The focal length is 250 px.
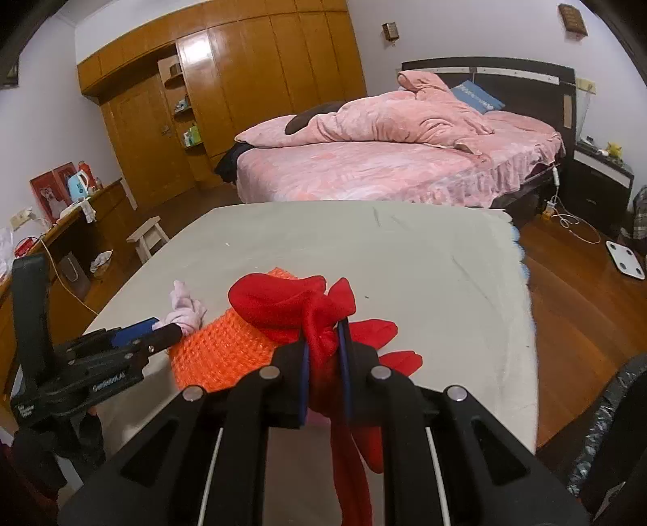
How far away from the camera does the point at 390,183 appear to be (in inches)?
22.91

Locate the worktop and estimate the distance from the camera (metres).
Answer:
[424, 259], 0.247 metres

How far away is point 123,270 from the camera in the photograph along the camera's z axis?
4.304 ft

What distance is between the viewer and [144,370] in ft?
0.639

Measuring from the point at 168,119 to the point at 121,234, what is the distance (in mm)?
2002

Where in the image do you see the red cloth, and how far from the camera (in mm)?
[299,308], 128 mm

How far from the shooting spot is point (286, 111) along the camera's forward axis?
262.5 cm

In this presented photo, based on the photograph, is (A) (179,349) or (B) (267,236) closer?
(A) (179,349)

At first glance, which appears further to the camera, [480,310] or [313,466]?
[480,310]

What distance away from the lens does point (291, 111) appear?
265.1 centimetres

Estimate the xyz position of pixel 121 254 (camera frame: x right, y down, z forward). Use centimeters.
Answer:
(-148.8, -8.3, 136.2)

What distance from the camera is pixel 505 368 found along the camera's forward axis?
0.441 ft

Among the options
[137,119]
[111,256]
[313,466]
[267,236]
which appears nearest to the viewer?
[313,466]

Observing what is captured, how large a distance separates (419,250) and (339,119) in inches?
37.23

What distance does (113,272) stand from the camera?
3.848ft

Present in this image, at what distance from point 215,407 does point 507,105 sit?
230.0 cm

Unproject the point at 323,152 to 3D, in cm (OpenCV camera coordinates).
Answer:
(-0.3, -42.9, 87.6)

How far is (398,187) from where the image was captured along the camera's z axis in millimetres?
580

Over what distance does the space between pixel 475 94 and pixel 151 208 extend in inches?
160.62
